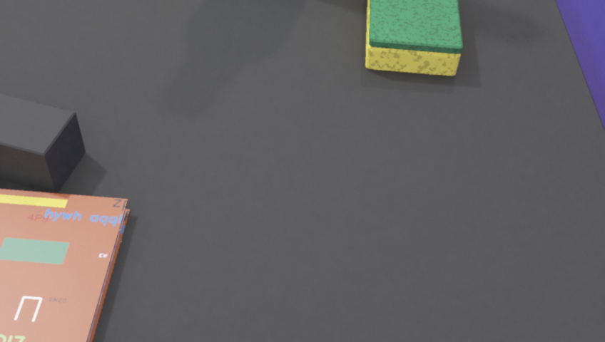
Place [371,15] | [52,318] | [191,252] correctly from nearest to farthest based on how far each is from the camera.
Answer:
[52,318], [191,252], [371,15]

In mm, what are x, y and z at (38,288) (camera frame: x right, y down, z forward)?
(-118, 53, 333)

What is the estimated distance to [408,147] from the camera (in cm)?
41.4

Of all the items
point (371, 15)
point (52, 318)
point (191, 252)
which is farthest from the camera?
point (371, 15)

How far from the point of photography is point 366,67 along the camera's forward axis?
456 millimetres

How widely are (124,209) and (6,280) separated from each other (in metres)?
0.063

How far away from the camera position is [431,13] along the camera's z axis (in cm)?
45.8

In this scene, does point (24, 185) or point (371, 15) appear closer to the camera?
point (24, 185)

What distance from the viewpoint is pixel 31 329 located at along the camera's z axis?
1.047ft

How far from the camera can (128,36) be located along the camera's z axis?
0.468 meters

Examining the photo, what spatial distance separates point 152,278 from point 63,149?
0.083m

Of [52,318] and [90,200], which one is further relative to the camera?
[90,200]

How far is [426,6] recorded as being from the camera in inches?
18.23

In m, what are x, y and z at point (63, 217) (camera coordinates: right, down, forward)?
(-0.116, 0.023, 0.360)

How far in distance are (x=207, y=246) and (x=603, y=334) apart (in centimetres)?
19.0

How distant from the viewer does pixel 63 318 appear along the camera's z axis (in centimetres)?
32.3

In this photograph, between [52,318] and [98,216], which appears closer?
[52,318]

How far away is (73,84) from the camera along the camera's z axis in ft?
1.433

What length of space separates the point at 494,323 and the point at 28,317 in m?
0.208

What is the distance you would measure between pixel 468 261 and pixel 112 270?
17.2 cm

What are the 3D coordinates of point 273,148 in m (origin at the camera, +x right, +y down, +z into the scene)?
(-0.016, -0.012, 0.409)

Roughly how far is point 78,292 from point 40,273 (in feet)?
0.071

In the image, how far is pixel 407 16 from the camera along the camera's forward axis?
456mm
